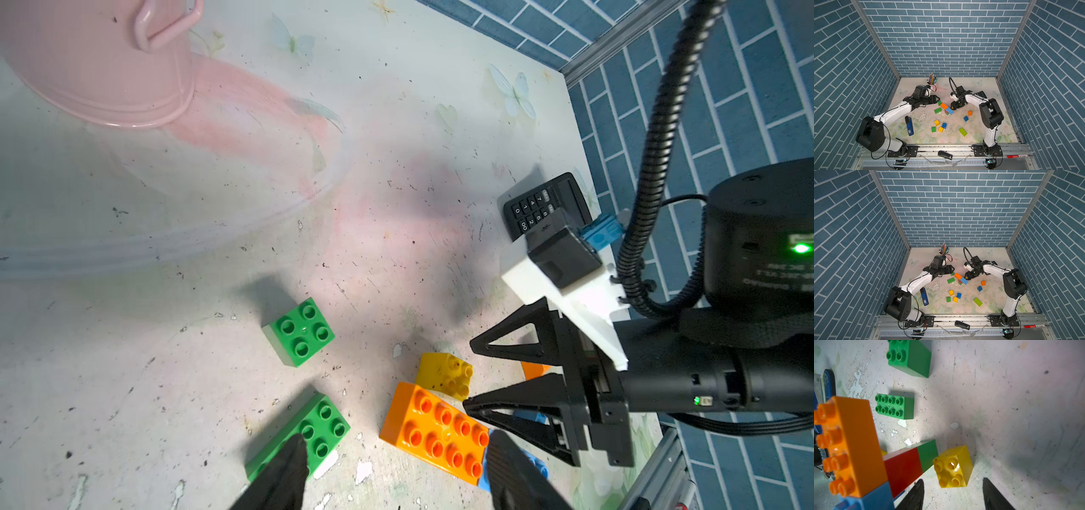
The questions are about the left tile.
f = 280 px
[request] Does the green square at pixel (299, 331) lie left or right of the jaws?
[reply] left
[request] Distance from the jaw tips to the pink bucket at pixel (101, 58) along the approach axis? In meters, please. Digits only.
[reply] 0.115
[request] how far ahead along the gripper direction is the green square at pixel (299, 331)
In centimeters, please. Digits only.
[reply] 8.9
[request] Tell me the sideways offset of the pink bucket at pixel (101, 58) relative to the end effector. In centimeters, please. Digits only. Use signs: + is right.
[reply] -15.2
